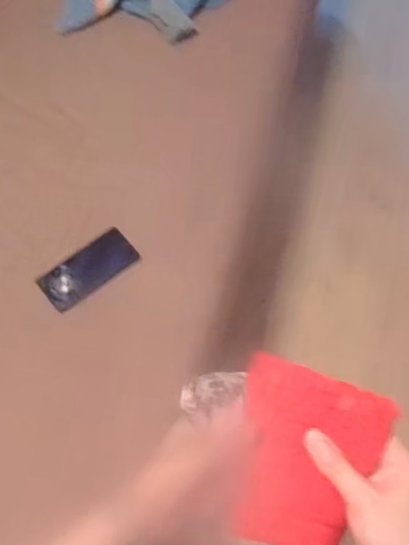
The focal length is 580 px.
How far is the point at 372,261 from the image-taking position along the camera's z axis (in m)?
1.494

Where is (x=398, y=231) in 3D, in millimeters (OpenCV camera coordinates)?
(478, -94, 1488)

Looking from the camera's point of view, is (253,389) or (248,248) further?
(248,248)

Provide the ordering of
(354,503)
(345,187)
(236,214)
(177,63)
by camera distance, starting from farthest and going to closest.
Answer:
(345,187)
(177,63)
(236,214)
(354,503)

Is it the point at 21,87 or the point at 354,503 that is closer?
the point at 354,503

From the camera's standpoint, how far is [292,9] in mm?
1164

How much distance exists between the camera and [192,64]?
3.664ft

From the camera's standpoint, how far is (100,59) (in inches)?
44.39

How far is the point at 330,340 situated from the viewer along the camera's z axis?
1479mm

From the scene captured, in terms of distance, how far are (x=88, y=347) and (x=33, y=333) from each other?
94mm

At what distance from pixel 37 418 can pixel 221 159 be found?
55.4cm

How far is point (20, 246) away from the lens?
38.61 inches

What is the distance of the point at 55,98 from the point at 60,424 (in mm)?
598

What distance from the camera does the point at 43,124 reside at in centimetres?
107.5

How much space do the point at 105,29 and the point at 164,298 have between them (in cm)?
54.6

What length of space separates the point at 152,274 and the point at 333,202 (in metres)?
0.727

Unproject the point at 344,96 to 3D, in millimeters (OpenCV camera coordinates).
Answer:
(394, -491, 1743)

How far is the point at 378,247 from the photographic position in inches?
58.88

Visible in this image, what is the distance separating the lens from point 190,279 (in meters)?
0.970

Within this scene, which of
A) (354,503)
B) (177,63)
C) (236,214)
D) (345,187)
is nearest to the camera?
(354,503)

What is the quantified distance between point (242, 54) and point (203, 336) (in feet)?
1.701

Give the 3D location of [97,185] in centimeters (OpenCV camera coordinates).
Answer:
(-19.2, -14.9, 103.7)

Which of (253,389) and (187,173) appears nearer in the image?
(253,389)
